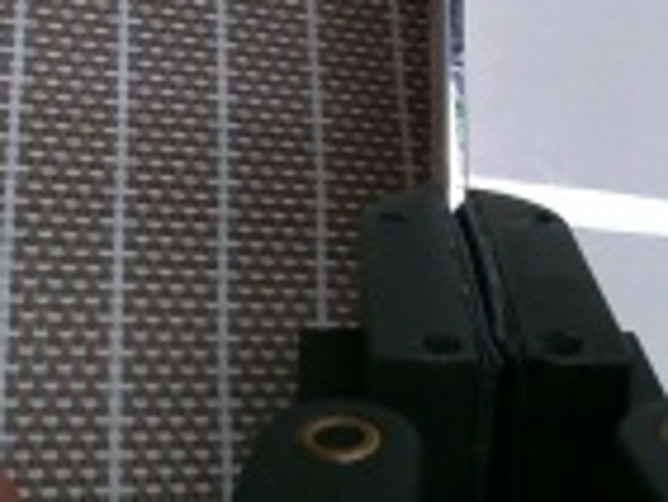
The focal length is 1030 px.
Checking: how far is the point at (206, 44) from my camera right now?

0.135 m.

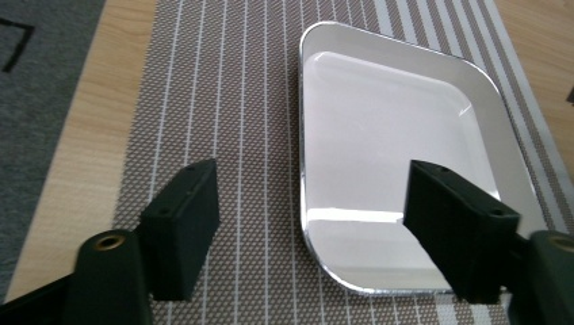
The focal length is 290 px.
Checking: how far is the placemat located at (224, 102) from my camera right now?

0.153 m.

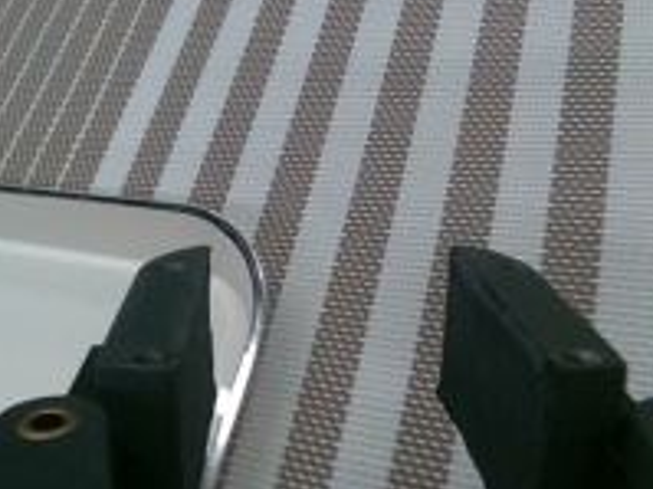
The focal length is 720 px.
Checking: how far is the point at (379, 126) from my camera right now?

0.184 m.

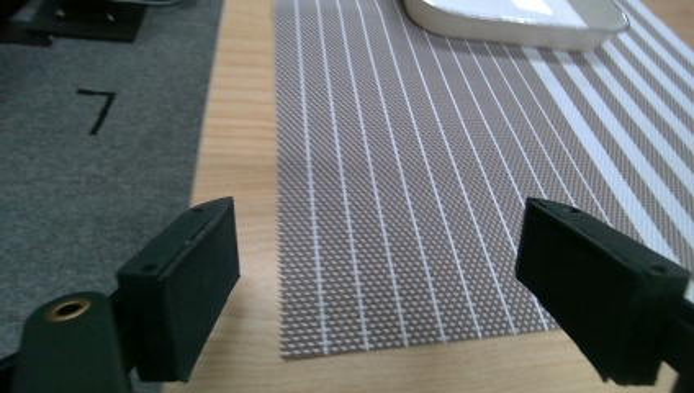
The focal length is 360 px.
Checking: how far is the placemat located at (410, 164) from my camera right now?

0.153 m.

